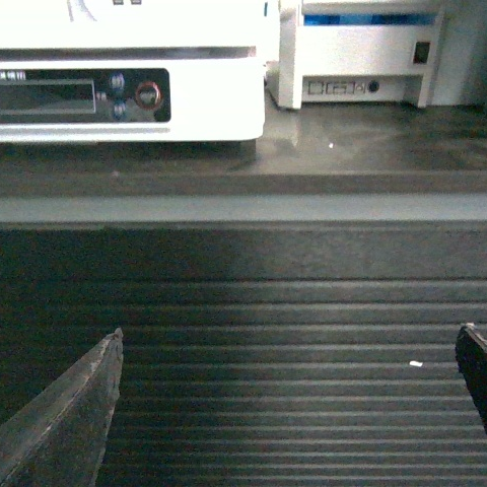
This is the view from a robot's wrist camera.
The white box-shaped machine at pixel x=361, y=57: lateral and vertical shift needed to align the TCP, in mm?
106 mm to the right, then 32 mm up
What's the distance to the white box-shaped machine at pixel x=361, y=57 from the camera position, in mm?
430 mm
